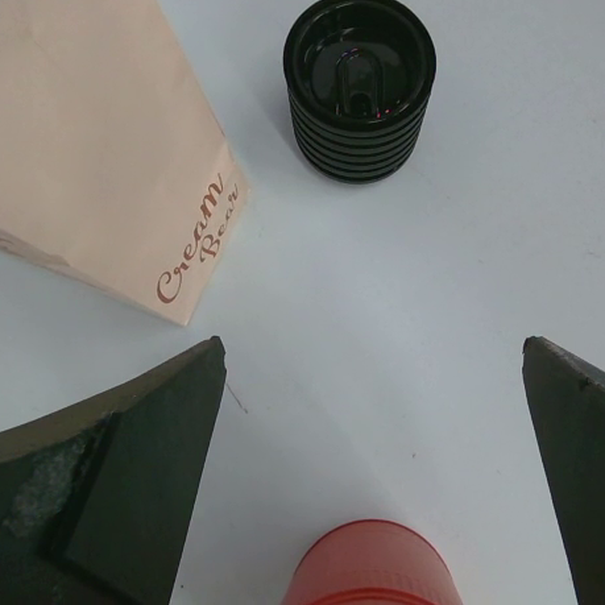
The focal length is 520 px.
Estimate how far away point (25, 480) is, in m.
0.066
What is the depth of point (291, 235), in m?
0.369
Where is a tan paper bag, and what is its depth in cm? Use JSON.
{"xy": [96, 170], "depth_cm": 21.0}
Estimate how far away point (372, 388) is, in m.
0.346
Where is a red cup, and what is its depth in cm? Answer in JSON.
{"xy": [371, 562], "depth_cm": 23.2}
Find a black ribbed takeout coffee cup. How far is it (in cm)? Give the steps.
Pixel: (360, 61)
Edges: (288, 87), (431, 87)
Apparent span = 431 − 288 = 143 px
Physical span ≈ 8.5 cm
Depth = focal length × physical span ÷ apparent span = 520 × 8.5 ÷ 143 = 30.9 cm
